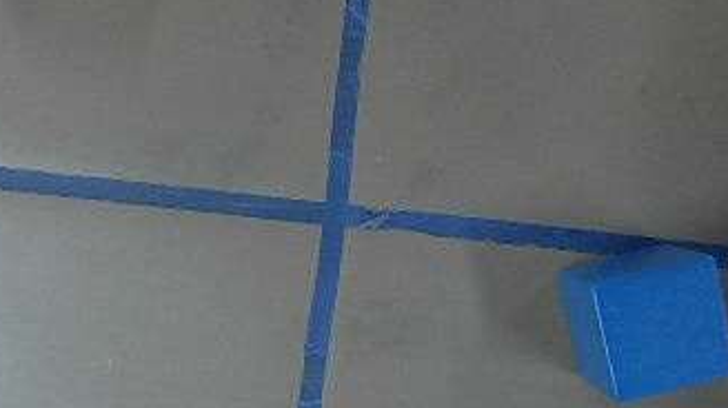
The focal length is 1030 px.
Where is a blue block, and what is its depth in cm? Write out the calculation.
Location: (646, 315)
Endpoints: (574, 339), (723, 305)
Apparent size = sqrt((723 - 574)**2 + (339 - 305)**2) = 153 px
Actual size ~ 6.0 cm
Distance from the camera = focal length * actual size / apparent size = 1030 * 6.0 / 153 = 40.4 cm
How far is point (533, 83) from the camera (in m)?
0.435
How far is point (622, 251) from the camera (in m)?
0.444
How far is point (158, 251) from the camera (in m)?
0.446
